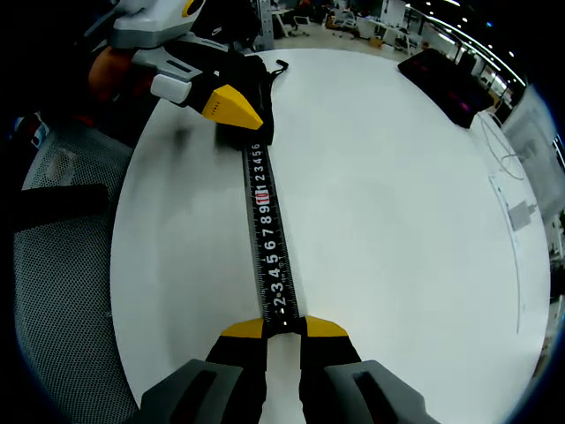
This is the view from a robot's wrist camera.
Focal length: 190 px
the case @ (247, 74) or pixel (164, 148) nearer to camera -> the case @ (247, 74)
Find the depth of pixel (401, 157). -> about 17.2 cm
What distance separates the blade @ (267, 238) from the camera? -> about 12.7 cm
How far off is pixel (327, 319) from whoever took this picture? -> about 12.5 cm
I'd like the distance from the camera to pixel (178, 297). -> about 13.3 cm
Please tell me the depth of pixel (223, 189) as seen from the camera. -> about 16.6 cm
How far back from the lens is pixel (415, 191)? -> about 15.8 cm
